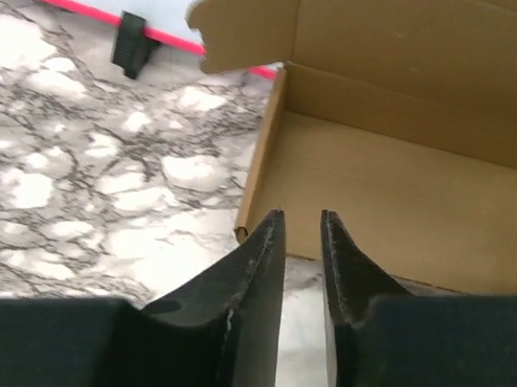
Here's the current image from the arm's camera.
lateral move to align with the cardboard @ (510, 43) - right: 0.083 m
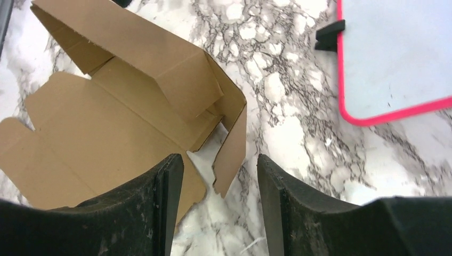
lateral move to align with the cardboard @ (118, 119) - left: 0.121 m
